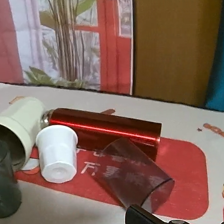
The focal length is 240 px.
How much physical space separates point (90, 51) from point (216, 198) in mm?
592

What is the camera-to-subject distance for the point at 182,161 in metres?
0.387

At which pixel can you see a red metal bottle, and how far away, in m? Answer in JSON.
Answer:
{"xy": [107, 129], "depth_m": 0.370}

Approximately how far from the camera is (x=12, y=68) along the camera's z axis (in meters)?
0.811

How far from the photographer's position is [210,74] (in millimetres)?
544

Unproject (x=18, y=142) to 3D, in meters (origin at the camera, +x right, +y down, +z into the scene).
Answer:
(-0.157, 0.050, 0.379)

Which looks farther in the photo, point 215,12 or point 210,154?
point 215,12

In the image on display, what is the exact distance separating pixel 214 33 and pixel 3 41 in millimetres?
664

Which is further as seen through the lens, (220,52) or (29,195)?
(220,52)

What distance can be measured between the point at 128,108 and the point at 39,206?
0.306m

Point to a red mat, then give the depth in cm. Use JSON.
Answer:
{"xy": [183, 169], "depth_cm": 37.0}

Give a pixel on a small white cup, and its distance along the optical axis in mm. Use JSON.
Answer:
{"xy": [56, 155], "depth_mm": 312}

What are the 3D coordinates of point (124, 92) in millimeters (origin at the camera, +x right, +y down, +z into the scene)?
(43, -68, 832)

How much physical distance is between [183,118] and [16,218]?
38.6 cm

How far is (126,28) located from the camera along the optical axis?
72.8 centimetres

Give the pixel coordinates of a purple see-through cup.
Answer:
(135, 176)

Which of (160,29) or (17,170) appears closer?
(17,170)

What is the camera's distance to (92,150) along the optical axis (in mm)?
393

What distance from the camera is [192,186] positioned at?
339mm

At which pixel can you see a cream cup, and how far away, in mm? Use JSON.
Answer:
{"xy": [11, 127], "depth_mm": 307}

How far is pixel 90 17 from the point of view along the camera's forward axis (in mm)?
710

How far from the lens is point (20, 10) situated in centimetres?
69.8
